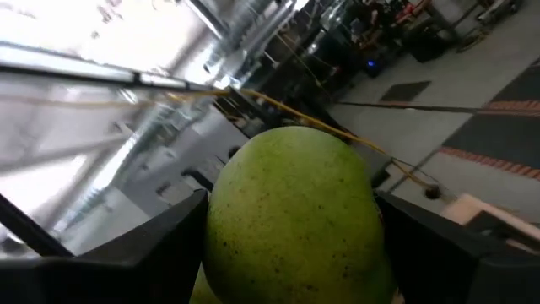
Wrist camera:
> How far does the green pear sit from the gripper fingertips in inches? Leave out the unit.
1.3
